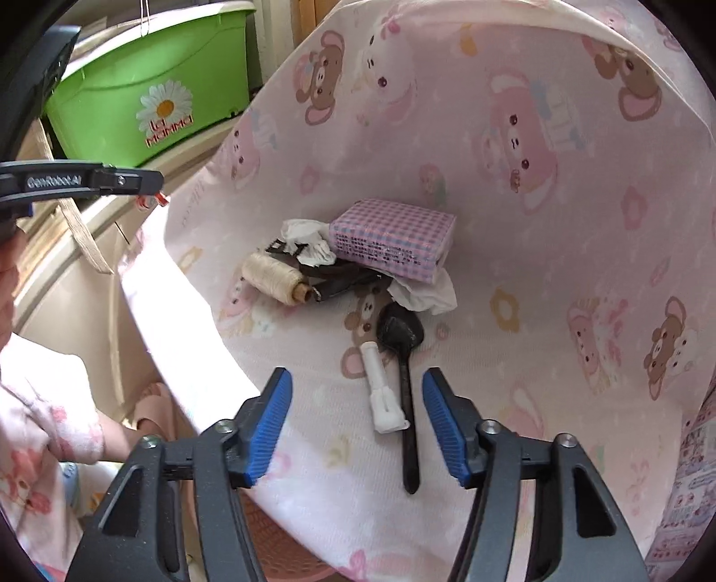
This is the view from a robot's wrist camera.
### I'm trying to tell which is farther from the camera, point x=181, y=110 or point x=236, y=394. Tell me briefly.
Point x=181, y=110 is further away.

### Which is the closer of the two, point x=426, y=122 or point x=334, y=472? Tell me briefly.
Closer: point x=334, y=472

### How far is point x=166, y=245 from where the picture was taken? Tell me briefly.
Close to 227 mm.

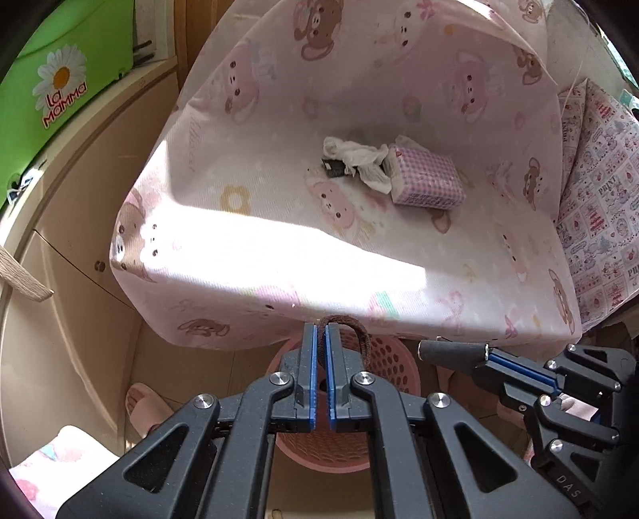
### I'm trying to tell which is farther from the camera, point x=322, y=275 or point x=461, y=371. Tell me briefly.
Point x=322, y=275 is further away.

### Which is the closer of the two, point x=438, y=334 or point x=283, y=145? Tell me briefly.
Closer: point x=438, y=334

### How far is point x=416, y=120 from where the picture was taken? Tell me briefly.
Close to 228 mm.

